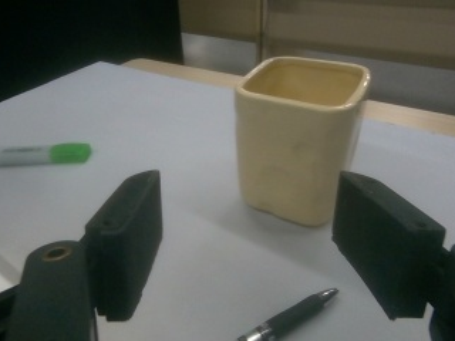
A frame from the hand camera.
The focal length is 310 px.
Q1. Does the cream square cup measure wider than 0.12 meters across? Write 1 for yes and 0 for no.
A1. 0

Q2. What is the length of the cream square cup at its widest or tallest, whichever is longer? Answer in m. Roughly is fine. Reply in plain English.
A2. around 0.13 meters

Q3. How far would I have to move to get from the cream square cup at (302,138) to the black pen at (289,317) in a straight line? Answer in m. Roughly is fine. Reply in plain English.
A3. I get 0.11 meters.

Q4. Say the depth of the cream square cup. Answer in m. Roughly is fine. Reply in plain English.
A4. Estimated at 0.21 meters.

Q5. the green-capped marker or the black pen nearer to camera
Reply in plain English.
A5. Going with the black pen.

